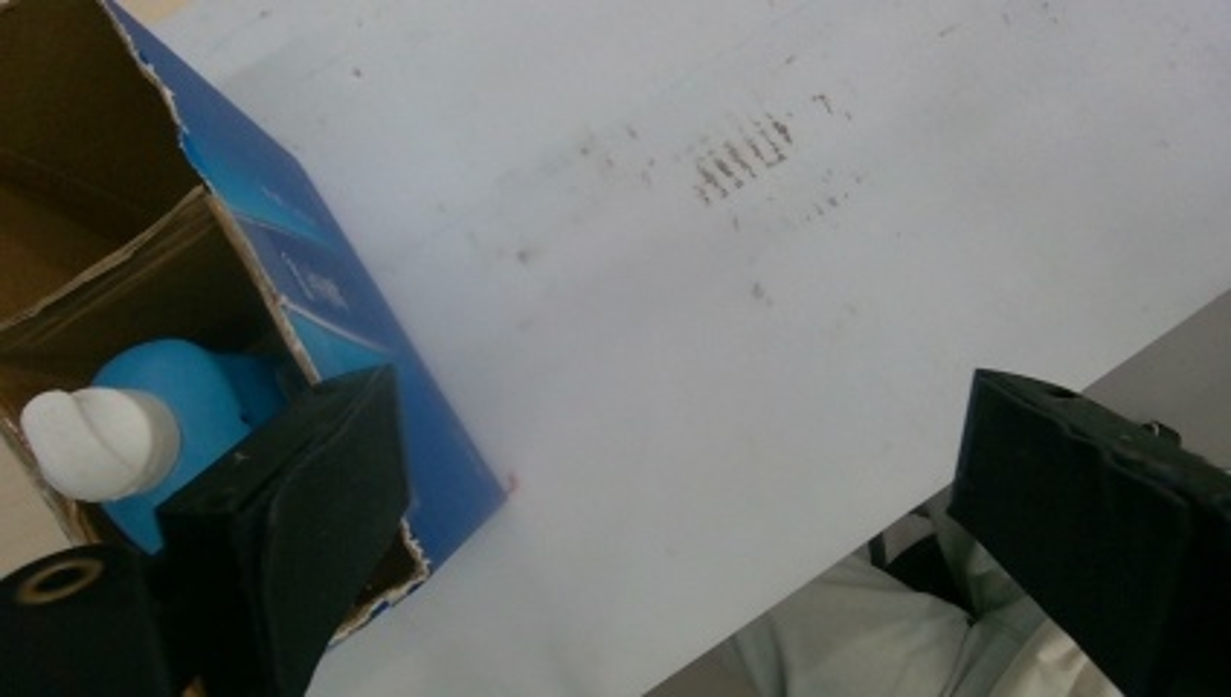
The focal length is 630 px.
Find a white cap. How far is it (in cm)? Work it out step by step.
Location: (94, 437)
Endpoints: (100, 387), (100, 500)
Size in pixels = 500 − 387 = 113 px
True size ≈ 3.2 cm
Depth = focal length × true size / size in pixels = 630 × 3.2 / 113 = 17.8 cm
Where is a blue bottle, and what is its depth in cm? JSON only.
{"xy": [187, 384], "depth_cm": 20.4}
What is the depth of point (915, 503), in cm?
37.9
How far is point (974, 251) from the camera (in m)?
0.394
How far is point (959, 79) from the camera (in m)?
0.403
